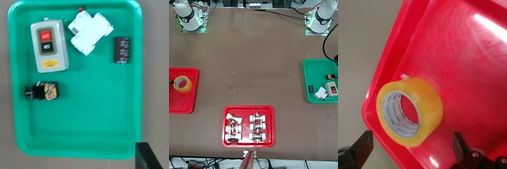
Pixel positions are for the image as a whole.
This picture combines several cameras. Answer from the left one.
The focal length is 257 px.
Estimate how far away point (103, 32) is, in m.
0.485
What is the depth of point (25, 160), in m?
0.586
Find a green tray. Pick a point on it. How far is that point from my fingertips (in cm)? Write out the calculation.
Where the fingertips would meet: pixel (61, 148), depth ≈ 16.4 cm
Green tray: pixel (82, 121), depth ≈ 55.3 cm
Ahead = object depth - fingertip depth = 55.3 - 16.4 = 38.9 cm
Right of the fingertips ≈ 2.1 cm
Down from the fingertips ≈ 8.9 cm
Distance = √(ahead² + right² + down²) = √(38.9² + 2.1² + 8.9²) = 40.0 cm
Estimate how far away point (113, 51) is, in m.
0.521
